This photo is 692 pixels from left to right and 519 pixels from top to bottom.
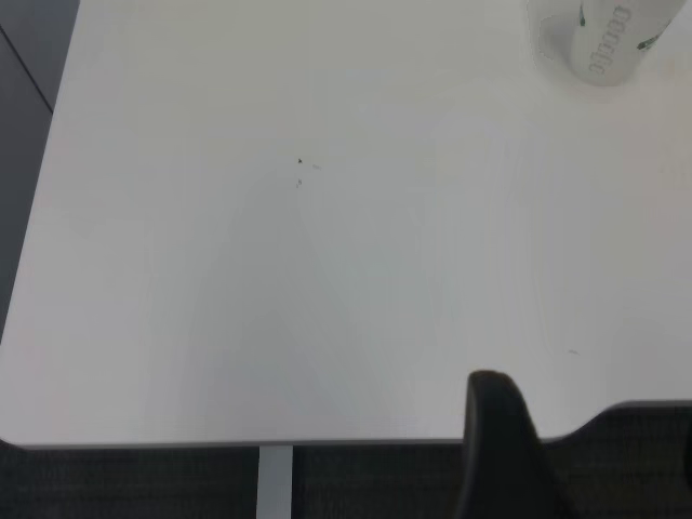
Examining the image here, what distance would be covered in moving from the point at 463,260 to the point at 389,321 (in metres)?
0.08

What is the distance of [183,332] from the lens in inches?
19.52

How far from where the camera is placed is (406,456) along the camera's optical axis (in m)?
1.34

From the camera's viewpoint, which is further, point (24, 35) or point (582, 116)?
point (24, 35)

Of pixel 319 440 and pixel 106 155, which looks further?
pixel 106 155

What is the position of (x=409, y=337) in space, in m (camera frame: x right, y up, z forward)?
(0.041, -0.052, 0.490)

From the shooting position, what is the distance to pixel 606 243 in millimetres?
521

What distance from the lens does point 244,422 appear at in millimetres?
465

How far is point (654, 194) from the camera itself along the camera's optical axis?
54.1cm

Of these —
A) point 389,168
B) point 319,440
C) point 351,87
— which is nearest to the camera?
point 319,440

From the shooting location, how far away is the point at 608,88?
59.1 cm

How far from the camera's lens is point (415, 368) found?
1.573ft

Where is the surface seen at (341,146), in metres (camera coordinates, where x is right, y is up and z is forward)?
(-0.011, 0.104, 0.569)

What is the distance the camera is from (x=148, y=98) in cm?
59.5

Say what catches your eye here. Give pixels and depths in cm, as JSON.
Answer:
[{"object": "cup", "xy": [601, 41], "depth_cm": 54.9}]

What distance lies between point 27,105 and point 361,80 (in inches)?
33.94

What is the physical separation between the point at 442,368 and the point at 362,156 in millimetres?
196

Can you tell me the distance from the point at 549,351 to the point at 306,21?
0.38 metres
